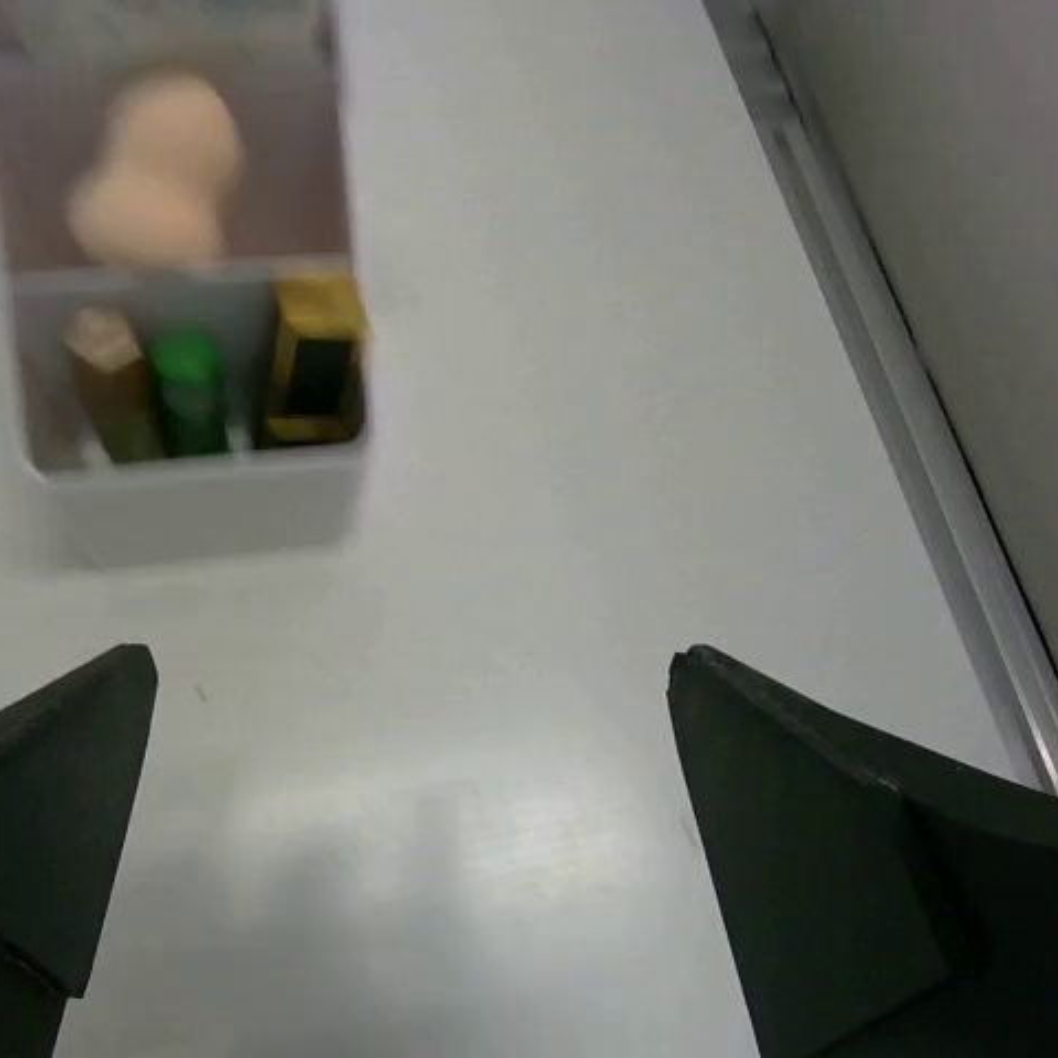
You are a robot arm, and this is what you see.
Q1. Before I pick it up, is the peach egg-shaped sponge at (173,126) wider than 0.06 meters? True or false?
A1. false

